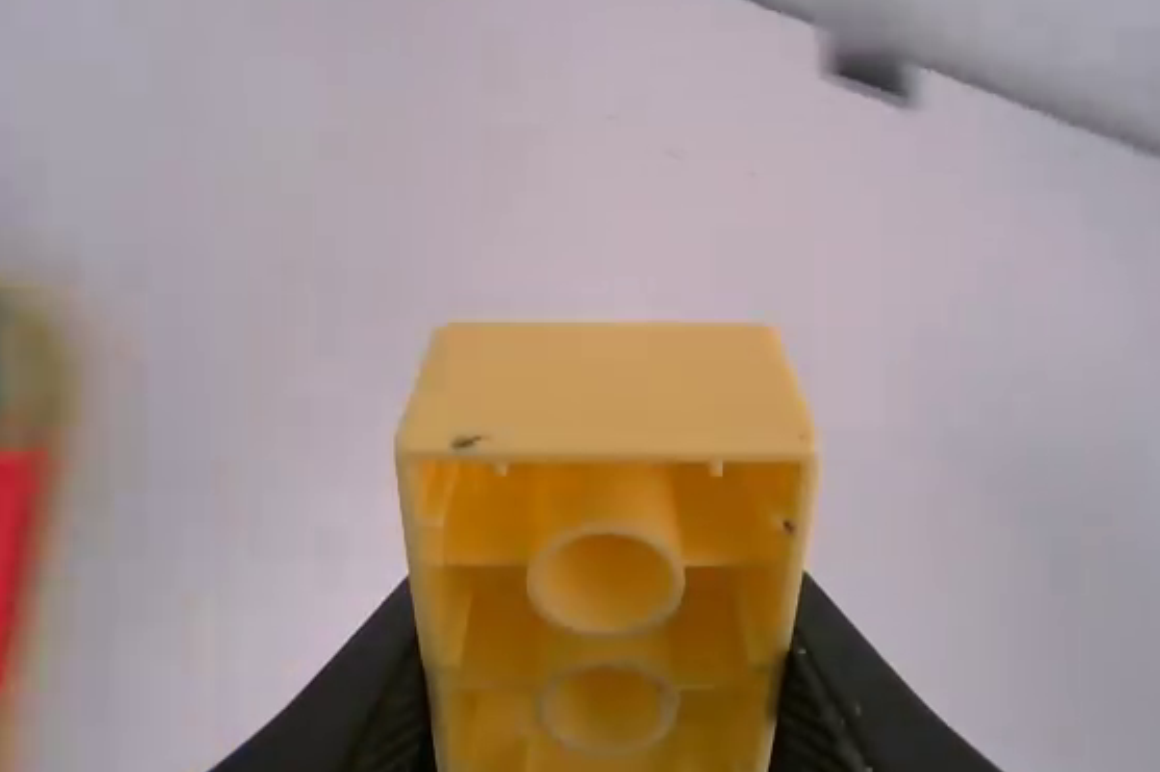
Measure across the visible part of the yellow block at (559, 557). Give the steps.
True size ≈ 3.1 cm
Opposite edges: (407, 557), (804, 557)
Size in the image = 804 − 407 = 397 px
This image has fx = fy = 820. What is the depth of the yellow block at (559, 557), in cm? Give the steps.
Distance = focal length × true size ÷ size in the image = 820 × 3.1 ÷ 397 = 6.4 cm
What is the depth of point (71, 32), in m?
0.268
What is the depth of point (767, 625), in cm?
7.4
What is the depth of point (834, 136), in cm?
43.6
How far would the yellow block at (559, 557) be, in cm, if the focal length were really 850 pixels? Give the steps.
Distance = focal length × true size ÷ size in the image = 850 × 3.1 ÷ 397 = 6.6 cm
